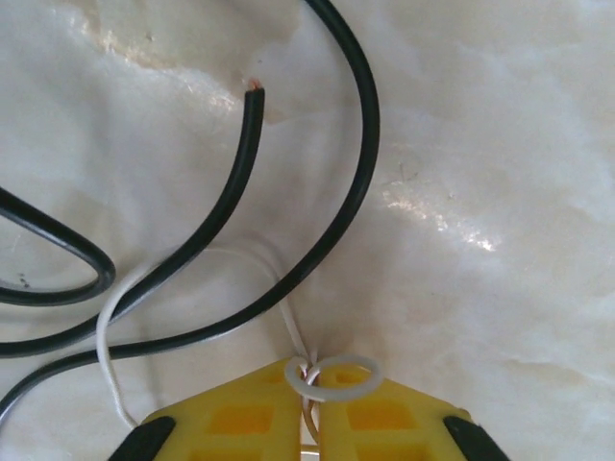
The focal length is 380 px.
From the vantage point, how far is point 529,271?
86 millimetres

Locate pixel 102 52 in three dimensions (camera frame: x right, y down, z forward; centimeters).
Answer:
(-3.9, -3.5, 7.2)

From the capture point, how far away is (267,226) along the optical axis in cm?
8.2

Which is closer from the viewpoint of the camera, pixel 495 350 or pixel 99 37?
pixel 99 37

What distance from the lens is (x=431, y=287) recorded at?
0.285 feet

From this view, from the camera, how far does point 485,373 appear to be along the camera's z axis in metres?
0.09

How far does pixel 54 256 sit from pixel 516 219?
0.10m

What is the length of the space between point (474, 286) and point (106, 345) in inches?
3.45

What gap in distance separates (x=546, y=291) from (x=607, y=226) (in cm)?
1.9

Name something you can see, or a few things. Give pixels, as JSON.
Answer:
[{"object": "black cable", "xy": [317, 250]}, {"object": "thin white cable", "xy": [102, 335]}]

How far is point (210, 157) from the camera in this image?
0.08m

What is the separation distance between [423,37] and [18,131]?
0.08 m

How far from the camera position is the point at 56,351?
9.1cm

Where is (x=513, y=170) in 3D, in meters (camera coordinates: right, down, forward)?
(0.043, -0.013, 0.079)

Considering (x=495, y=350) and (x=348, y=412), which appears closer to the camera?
(x=348, y=412)

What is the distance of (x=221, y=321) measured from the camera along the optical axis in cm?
8.9

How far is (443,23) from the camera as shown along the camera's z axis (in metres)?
0.07
